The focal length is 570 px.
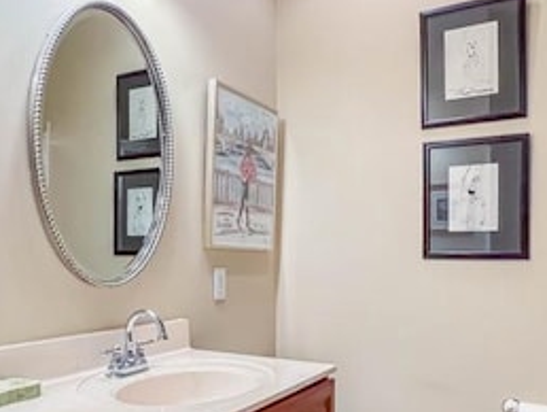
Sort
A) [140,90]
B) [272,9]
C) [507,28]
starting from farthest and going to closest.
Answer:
[272,9], [507,28], [140,90]

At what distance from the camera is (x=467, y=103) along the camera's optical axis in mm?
2161

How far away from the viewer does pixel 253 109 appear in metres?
2.27

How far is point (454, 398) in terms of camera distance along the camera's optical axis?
6.79 feet

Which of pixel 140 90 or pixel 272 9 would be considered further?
pixel 272 9

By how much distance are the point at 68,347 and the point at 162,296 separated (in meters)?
0.43

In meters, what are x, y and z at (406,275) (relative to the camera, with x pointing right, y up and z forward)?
(0.50, -0.28, 2.20)

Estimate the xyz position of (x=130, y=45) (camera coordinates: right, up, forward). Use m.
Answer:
(-0.43, 0.45, 1.76)

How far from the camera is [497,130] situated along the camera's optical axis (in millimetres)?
2115

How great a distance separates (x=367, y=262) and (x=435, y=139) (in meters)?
0.51

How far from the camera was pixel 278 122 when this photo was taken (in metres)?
2.50

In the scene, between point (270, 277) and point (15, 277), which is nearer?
point (15, 277)

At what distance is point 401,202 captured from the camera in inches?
88.2

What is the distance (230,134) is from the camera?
2.11 meters

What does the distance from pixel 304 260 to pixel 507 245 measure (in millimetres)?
770

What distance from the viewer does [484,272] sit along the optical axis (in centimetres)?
208

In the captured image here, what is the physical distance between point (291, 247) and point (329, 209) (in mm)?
227

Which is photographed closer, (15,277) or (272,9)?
(15,277)

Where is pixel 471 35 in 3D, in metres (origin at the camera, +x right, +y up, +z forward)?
(0.68, 0.56, 2.19)

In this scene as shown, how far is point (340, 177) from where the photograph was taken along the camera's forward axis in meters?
2.37

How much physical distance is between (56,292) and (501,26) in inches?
67.4

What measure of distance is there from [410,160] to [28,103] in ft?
4.55

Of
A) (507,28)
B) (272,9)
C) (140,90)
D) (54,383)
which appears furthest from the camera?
(272,9)
